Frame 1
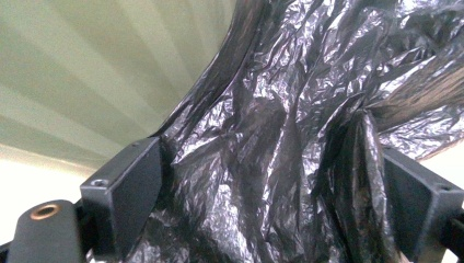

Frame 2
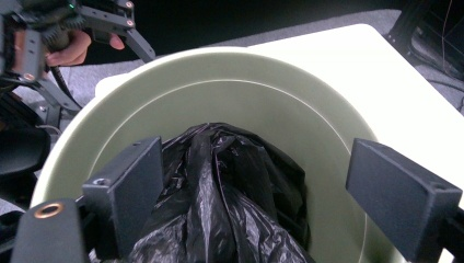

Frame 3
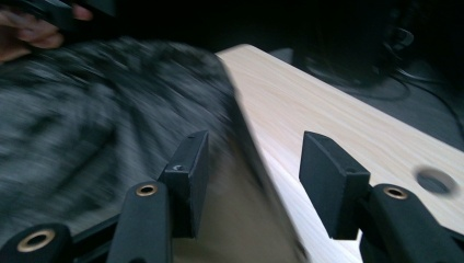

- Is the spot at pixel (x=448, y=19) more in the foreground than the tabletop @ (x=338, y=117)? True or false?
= False.
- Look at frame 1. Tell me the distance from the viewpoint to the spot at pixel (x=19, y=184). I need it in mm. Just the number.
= 136
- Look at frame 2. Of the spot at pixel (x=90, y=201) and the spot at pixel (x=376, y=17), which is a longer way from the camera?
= spot at pixel (x=376, y=17)
